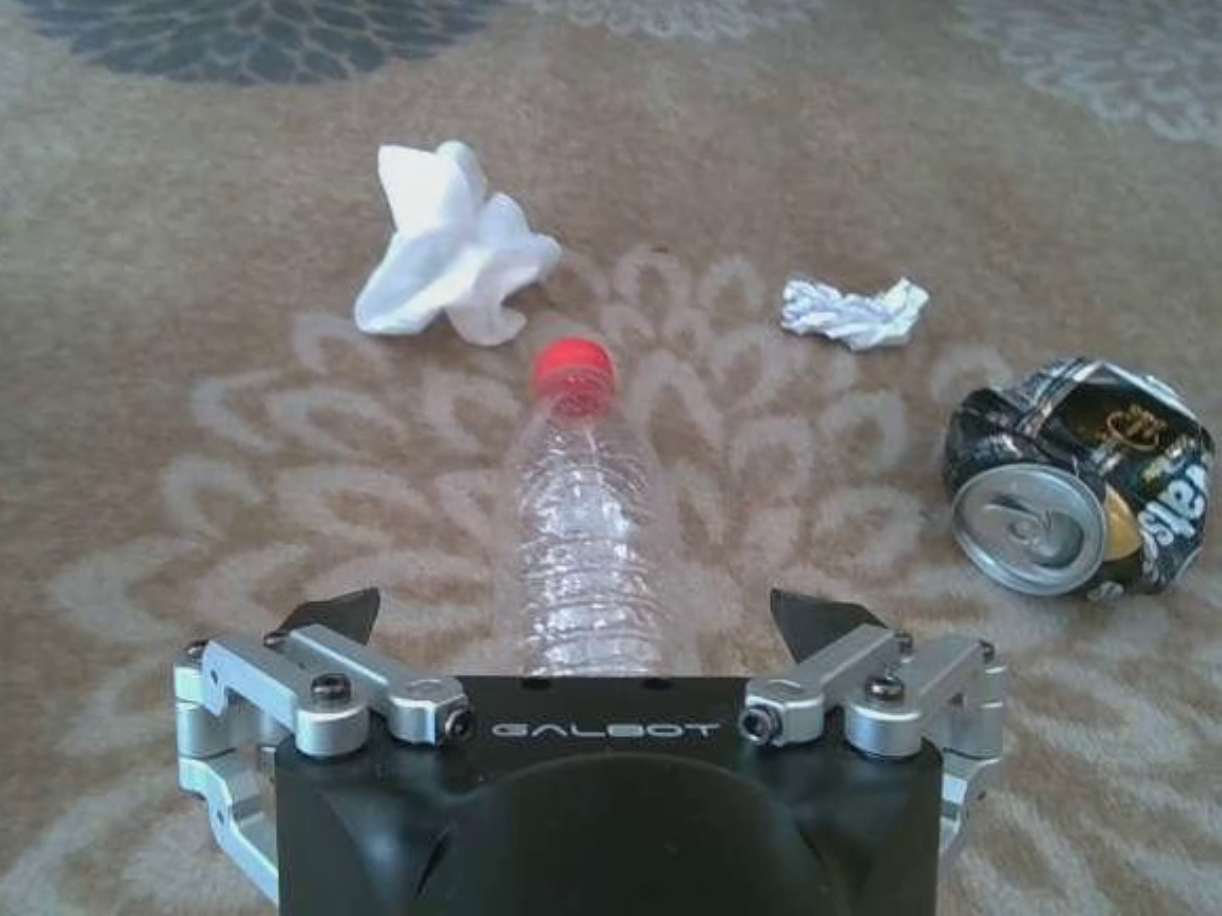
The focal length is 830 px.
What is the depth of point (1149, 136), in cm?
59.6
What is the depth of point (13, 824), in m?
0.24
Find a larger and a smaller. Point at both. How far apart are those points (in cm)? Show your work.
Larger: pixel (446, 247), depth ≈ 37.6 cm
Smaller: pixel (853, 311), depth ≈ 40.1 cm
Gap in the image plane ≈ 19.7 cm
Depth gap = 40.1 - 37.6 = 2.5 cm
Distance = √(gap in the image plane² + depth gap²) = √(19.7² + 2.5²) = 19.9 cm
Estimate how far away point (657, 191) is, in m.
0.50
